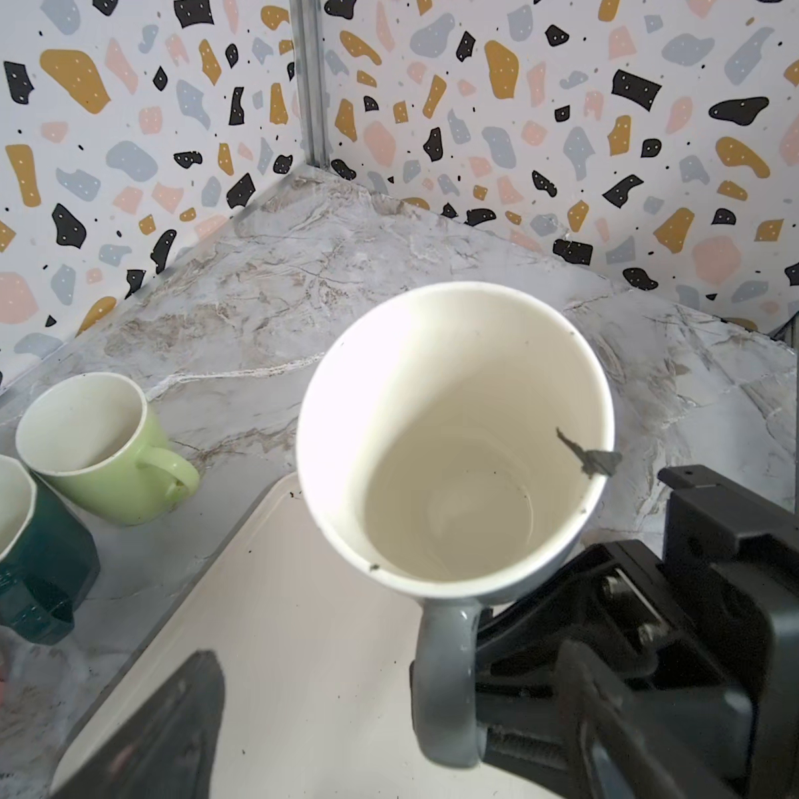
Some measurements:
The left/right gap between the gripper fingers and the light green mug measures 23.2 centimetres left.
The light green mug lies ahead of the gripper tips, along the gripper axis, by 25.0 centimetres.
